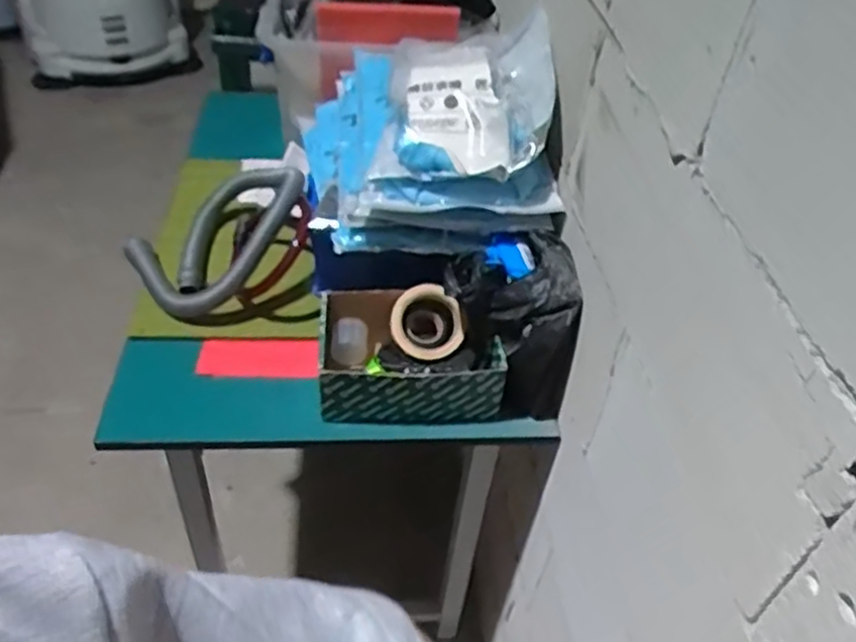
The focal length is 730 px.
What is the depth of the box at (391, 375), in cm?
99.3
